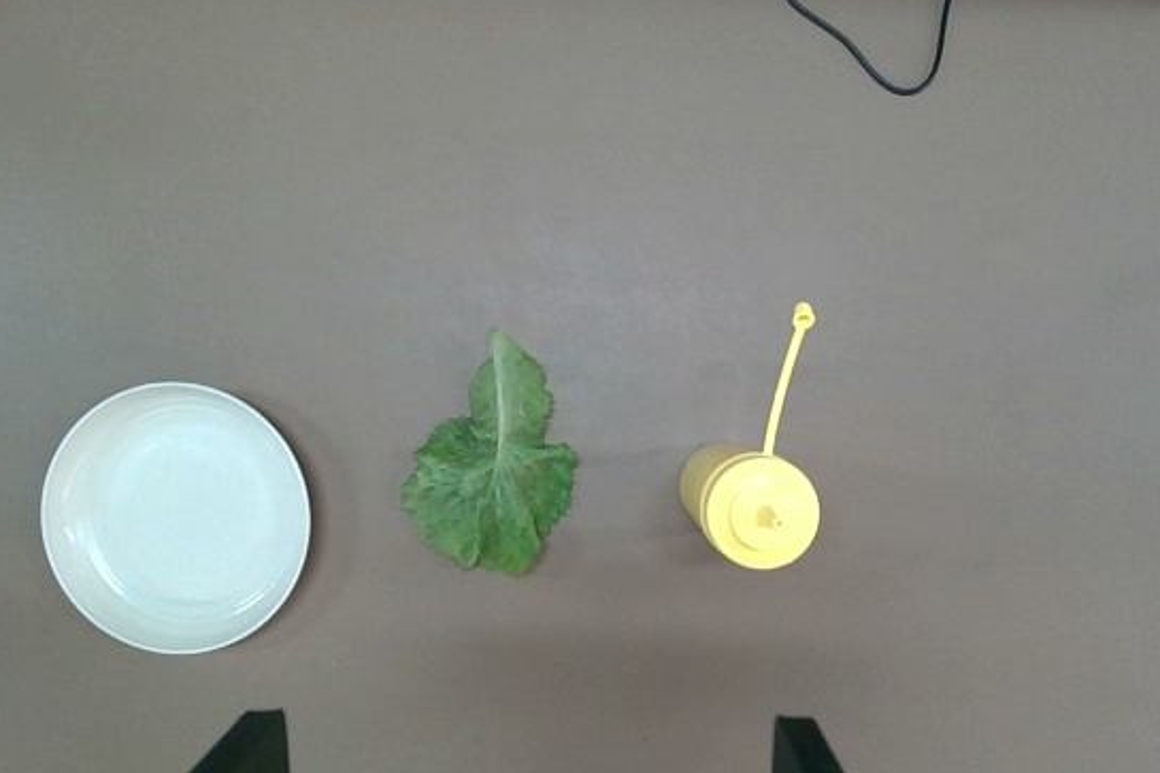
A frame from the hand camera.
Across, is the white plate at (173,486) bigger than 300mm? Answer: No.
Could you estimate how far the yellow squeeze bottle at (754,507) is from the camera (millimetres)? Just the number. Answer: 438
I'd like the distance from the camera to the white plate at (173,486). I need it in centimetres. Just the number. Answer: 61.0
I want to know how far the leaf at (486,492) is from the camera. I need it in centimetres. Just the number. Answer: 59.7
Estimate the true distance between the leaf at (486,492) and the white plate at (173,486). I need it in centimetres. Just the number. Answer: 23.5
